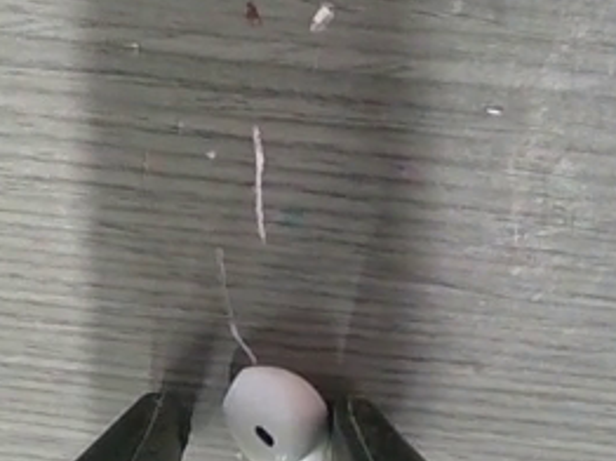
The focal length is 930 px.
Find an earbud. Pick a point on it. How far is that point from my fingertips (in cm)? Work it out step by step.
Where the fingertips would meet: at (253, 415), depth ≈ 14.9 cm
Earbud: at (271, 410), depth ≈ 14.3 cm
Forward = object depth - fingertip depth = 14.3 - 14.9 = -0.6 cm
Right of the fingertips ≈ 0.3 cm
Down from the fingertips ≈ -0.1 cm
Distance = sqrt(forward^2 + right^2 + down^2) = sqrt((-0.6)^2 + 0.3^2 + (-0.1)^2) = 0.7 cm
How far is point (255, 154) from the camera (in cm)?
13.0
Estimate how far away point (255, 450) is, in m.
0.147
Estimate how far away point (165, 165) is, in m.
0.131
